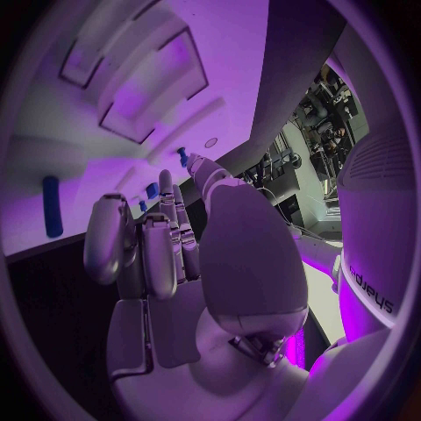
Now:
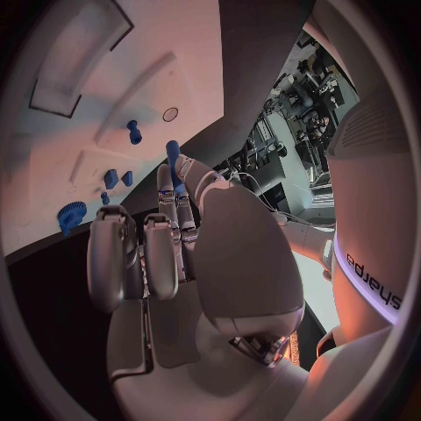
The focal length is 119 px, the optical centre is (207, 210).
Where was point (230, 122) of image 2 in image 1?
[253, 142]
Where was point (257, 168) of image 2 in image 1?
[272, 180]
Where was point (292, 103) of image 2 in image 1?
[307, 113]
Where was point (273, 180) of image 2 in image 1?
[287, 191]
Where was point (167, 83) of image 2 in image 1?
[214, 119]
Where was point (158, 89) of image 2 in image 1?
[207, 124]
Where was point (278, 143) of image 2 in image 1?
[293, 155]
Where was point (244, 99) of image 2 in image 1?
[267, 125]
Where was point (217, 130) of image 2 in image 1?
[241, 149]
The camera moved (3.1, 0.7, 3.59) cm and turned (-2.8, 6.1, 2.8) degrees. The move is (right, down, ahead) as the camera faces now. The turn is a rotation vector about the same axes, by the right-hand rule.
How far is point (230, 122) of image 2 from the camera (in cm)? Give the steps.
Match in image 1: (253, 142)
Lens distortion: too large to triangulate
Depth by eye ≈ 26.1 cm
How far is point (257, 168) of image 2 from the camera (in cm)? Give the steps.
Match in image 1: (272, 180)
Lens distortion: too large to triangulate
Depth by eye ≈ 142.2 cm
